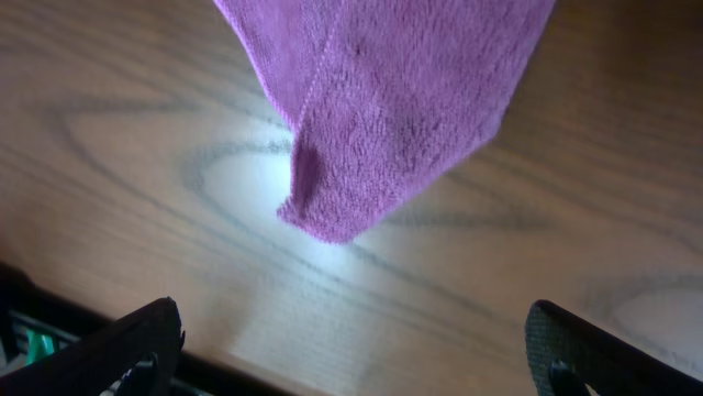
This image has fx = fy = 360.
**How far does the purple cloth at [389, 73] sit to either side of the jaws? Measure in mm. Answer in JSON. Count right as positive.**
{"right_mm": 17}

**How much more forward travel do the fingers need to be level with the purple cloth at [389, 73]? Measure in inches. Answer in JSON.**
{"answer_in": 3.3}

